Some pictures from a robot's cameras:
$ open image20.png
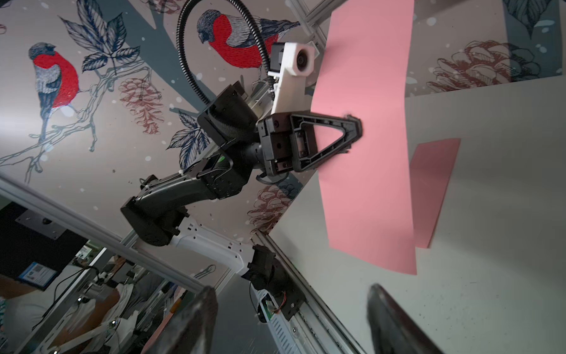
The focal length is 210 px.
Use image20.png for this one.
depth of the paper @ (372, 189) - 209 millimetres.
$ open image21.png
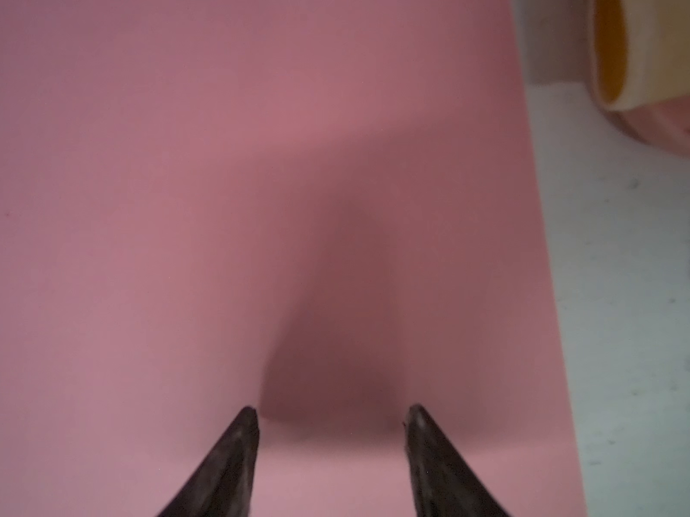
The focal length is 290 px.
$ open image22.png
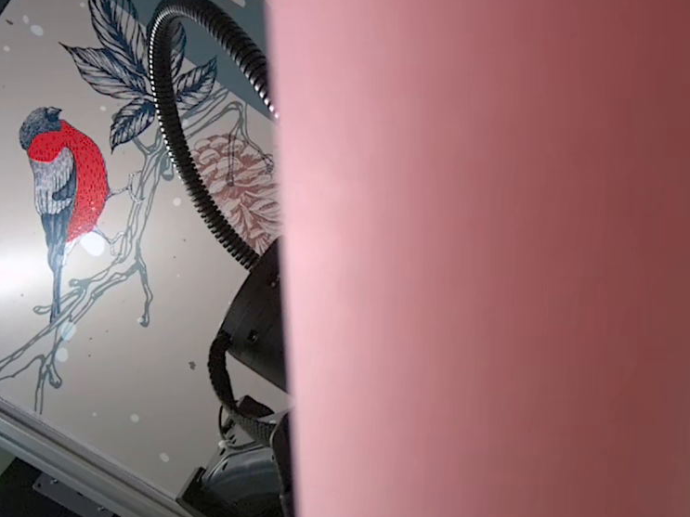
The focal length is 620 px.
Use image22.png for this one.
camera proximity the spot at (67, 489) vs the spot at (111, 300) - The spot at (111, 300).
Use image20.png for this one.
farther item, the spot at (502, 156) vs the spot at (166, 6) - The spot at (166, 6).
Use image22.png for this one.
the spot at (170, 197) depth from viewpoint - 860 millimetres.
